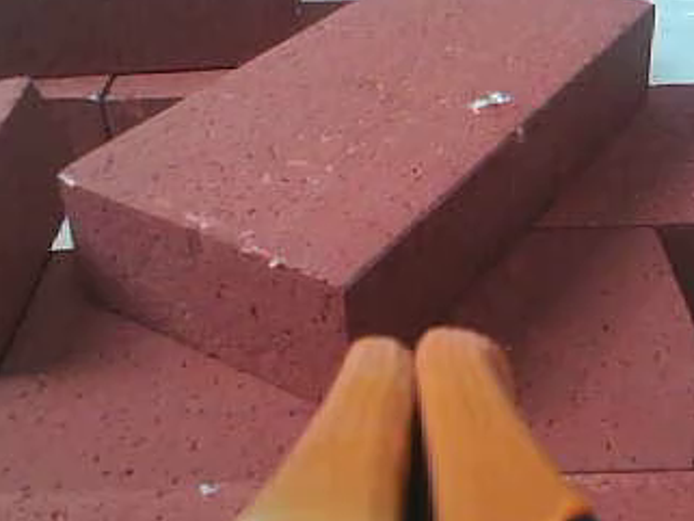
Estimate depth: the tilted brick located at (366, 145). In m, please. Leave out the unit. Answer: 0.358
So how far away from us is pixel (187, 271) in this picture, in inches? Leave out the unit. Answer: 13.3
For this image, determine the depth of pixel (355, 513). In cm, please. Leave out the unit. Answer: 8.3
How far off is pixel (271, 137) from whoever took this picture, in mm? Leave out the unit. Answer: 368
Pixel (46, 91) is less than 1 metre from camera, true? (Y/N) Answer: Y
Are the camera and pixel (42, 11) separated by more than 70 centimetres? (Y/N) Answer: N
